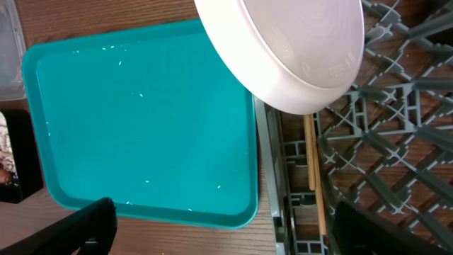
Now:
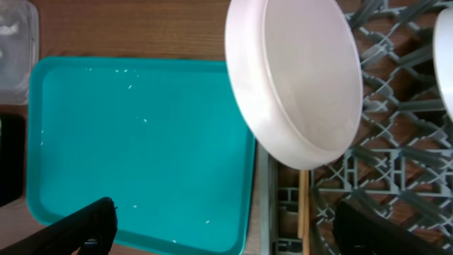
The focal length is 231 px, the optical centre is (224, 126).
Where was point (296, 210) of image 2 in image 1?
[305, 163]
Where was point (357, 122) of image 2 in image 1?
[360, 54]
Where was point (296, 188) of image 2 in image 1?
[303, 141]
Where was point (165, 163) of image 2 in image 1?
[169, 136]
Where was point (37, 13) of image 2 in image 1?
[13, 1]
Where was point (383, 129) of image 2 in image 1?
[393, 62]
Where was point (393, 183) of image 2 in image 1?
[408, 120]
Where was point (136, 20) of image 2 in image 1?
out of view
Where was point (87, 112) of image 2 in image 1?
[84, 96]
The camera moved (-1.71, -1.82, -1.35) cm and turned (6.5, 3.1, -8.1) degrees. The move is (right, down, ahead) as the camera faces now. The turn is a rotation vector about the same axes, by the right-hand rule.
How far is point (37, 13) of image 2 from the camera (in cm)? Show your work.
Match in image 1: (13, 1)
Lens distortion: small
Corrected for the turn = (13, 1) rotated by (-6.5, -3.1, 8.1) degrees = (21, 0)
Disparity in x = 21 − 37 = -16 px
Pixels from centre = 21 − 224 = -203 px
Depth = (focal length × move right − pixels from centre × move ahead) / disparity = (231 × (-1.71) − (-203) × (-1.35)) / (-16) = (-395.01 − 274.05) / (-16) = -669.06 / (-16) = 41.8 cm
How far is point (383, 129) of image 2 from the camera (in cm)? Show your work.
Match in image 1: (393, 62)
Lens distortion: small
Corrected for the turn = (393, 62) rotated by (-6.5, -3.1, 8.1) degrees = (377, 113)
Disparity in y = 113 − 129 = -16 px
Pixels from centre = 113 − 126 = -13 px
Depth = (focal length × move down − pixels from centre × move ahead) / disparity = (231 × (-1.82) − (-13) × (-1.35)) / (-16) = (-420.42 − 17.55) / (-16) = -437.97 / (-16) = 27.4 cm
